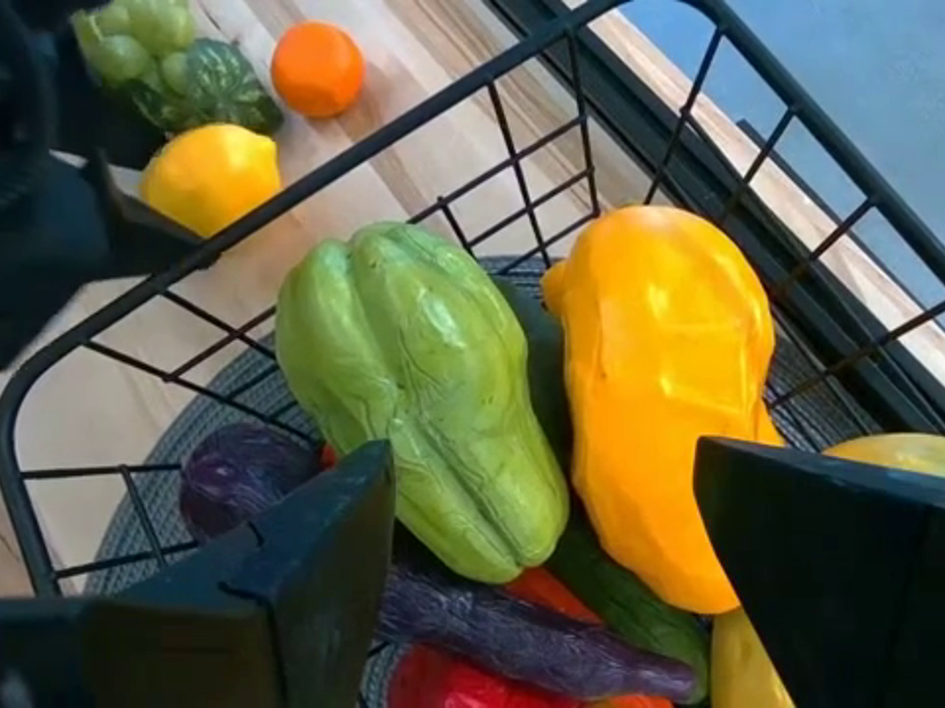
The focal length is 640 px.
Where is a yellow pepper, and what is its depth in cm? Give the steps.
Position in the image: (664, 396)
Edges: (655, 207), (692, 611)
Apparent span = sqrt((692 - 655)^2 + (611 - 207)^2) = 406 px
Actual span: about 11.2 cm
Depth = focal length * actual span / apparent span = 640 * 11.2 / 406 = 17.7 cm
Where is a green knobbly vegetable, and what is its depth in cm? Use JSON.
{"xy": [420, 396], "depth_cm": 15.4}
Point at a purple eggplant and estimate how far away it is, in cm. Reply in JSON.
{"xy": [243, 482], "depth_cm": 18.3}
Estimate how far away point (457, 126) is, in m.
0.304
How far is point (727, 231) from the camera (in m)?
0.264
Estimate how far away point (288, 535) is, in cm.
7.1
